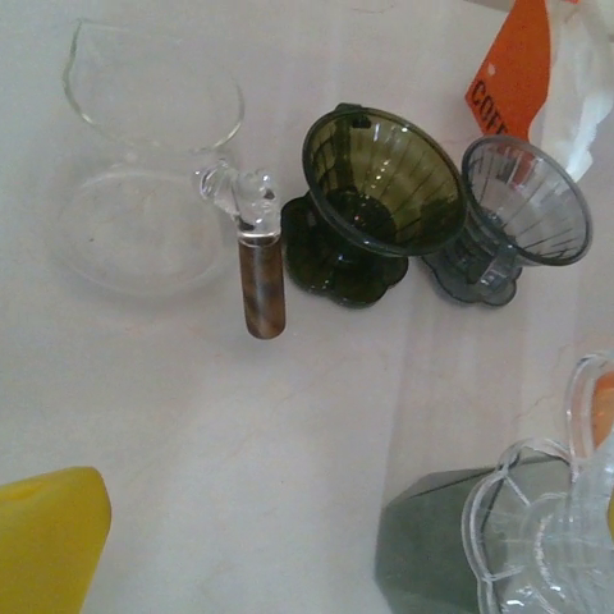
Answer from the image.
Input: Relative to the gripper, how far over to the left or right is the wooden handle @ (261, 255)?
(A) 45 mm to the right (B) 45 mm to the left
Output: (B) 45 mm to the left
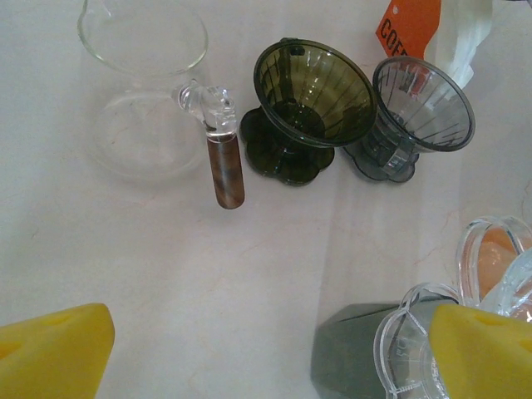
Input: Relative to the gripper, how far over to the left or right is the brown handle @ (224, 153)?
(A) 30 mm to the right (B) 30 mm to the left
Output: (B) 30 mm to the left
